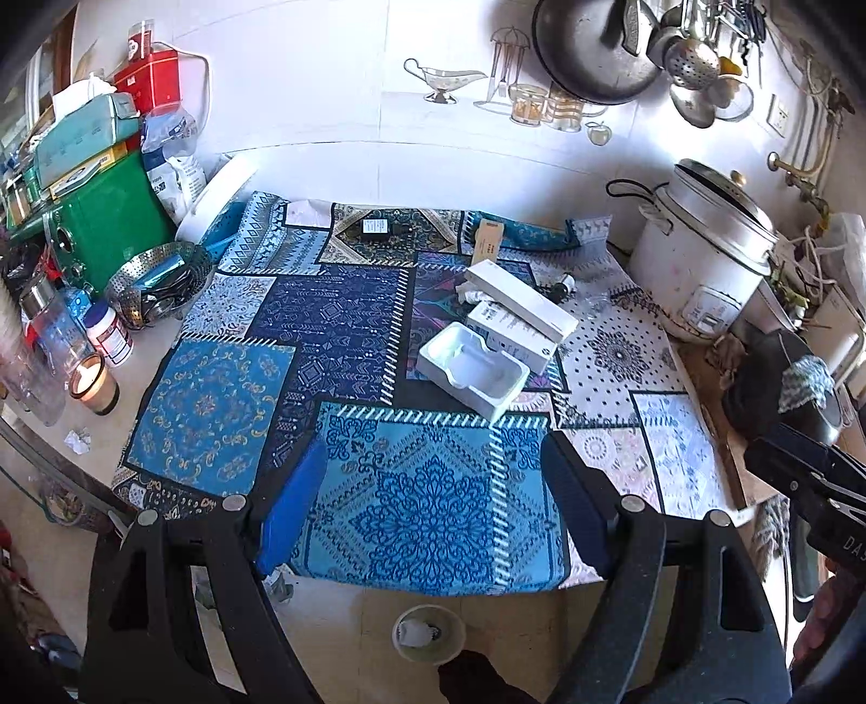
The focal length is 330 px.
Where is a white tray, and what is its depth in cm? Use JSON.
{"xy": [474, 374], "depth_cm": 37.4}
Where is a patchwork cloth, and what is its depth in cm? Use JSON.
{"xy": [228, 423], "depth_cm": 30.1}
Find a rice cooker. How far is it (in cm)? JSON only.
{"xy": [704, 255], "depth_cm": 35.0}
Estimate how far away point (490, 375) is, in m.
0.37
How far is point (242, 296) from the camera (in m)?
0.43
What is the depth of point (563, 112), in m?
0.41
